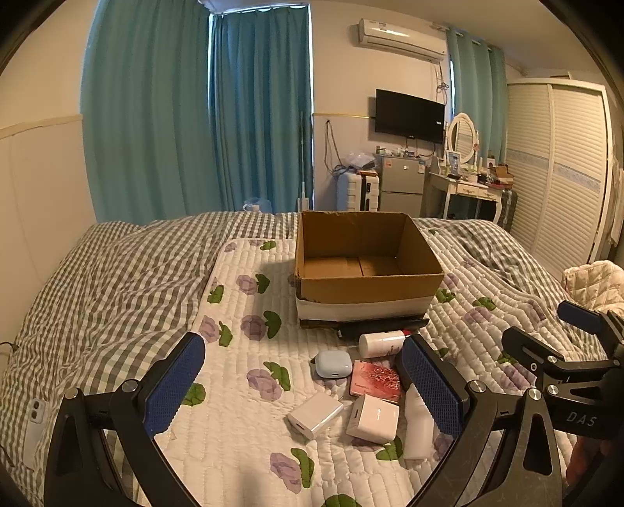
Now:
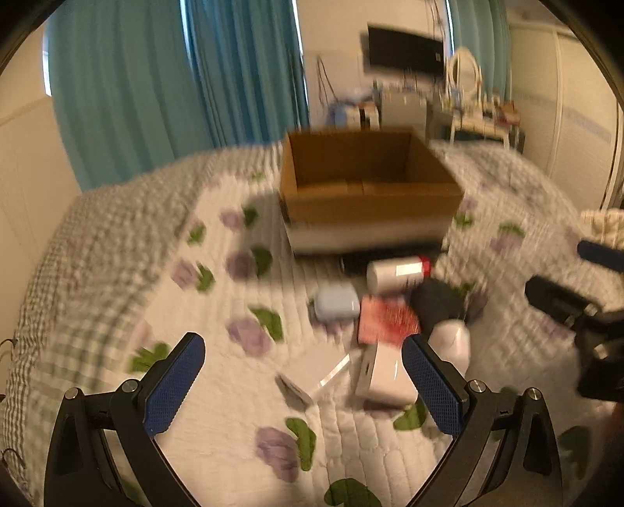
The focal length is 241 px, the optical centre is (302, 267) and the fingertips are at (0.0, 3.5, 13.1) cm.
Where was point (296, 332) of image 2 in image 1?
[300, 384]
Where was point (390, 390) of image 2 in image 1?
[374, 430]
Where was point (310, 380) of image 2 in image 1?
[311, 418]
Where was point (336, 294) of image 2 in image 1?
[333, 356]
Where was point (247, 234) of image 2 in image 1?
[259, 298]
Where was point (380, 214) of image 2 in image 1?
[373, 295]
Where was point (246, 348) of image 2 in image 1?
[262, 394]
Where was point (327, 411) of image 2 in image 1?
[323, 445]
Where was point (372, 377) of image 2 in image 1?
[360, 420]
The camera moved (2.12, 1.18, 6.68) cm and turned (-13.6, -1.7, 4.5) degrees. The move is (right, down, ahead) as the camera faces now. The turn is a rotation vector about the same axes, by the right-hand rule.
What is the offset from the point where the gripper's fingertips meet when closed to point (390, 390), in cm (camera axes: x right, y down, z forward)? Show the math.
In image 1: (374, 430)
Lens distortion: too large to triangulate
Depth by eye: about 17.1 cm
Right of the camera: about 7.3 cm
Down from the camera: about 10.2 cm
Offset = (right, down, depth) - fingertips = (7.3, 10.2, 17.1) - (0.0, 3.5, 13.1) = (7.3, 6.7, 4.0) cm
If I closed now, would that point be between the fingertips? no
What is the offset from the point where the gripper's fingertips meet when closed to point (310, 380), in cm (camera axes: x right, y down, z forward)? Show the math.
In image 1: (311, 418)
Lens distortion: too large to triangulate
Depth by eye: about 18.7 cm
Right of the camera: about 0.7 cm
Down from the camera: about 9.6 cm
Offset = (right, down, depth) - fingertips = (0.7, 9.6, 18.7) - (0.0, 3.5, 13.1) = (0.7, 6.1, 5.6) cm
If I closed now, would that point be between the fingertips? no
